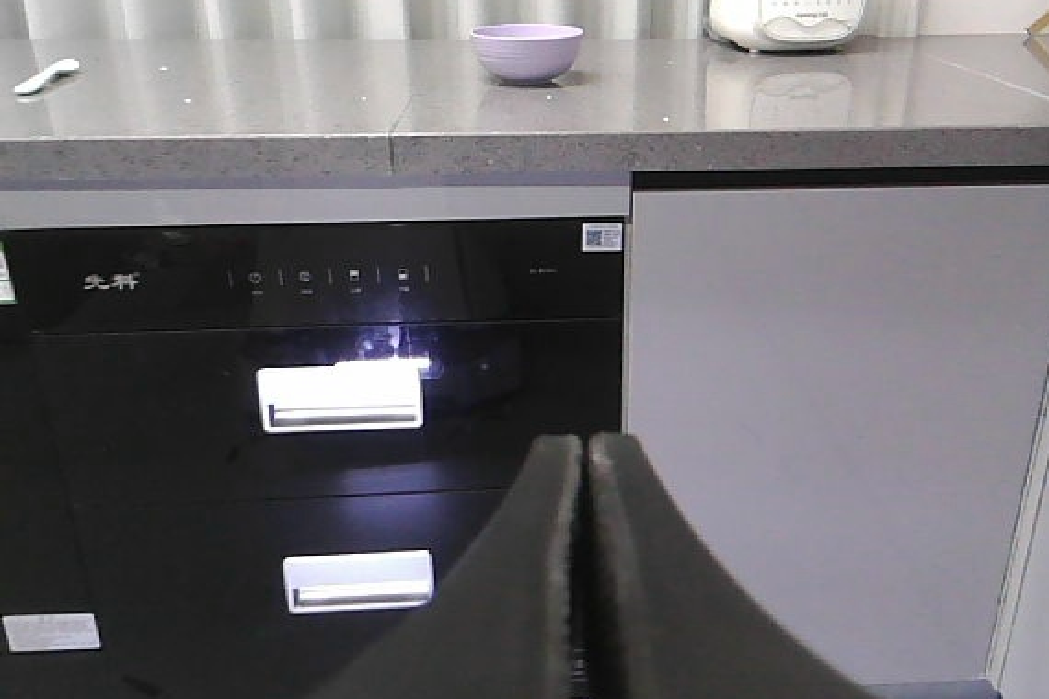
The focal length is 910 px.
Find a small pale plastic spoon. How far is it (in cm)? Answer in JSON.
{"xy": [67, 65], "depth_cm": 110.2}
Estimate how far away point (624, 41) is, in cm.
139.8
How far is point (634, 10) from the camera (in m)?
1.427
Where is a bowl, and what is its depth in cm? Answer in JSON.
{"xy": [521, 54], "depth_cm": 102.0}
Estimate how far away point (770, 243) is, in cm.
90.9
